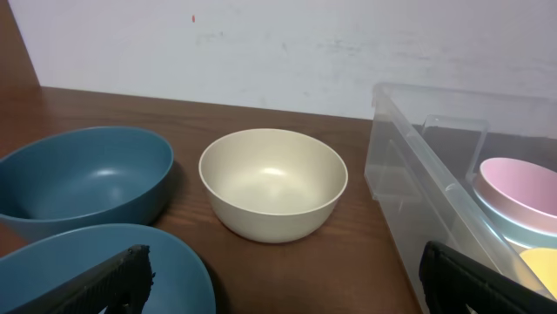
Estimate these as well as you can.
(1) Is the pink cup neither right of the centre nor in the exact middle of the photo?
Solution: no
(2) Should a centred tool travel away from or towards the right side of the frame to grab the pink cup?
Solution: towards
